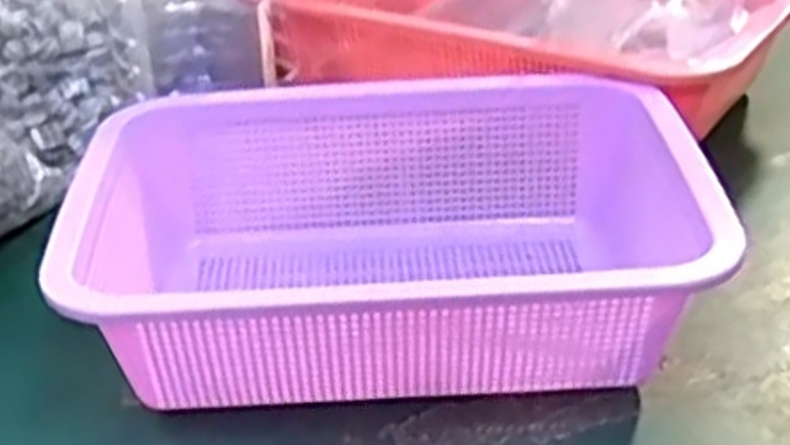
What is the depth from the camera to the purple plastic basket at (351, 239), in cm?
50.1
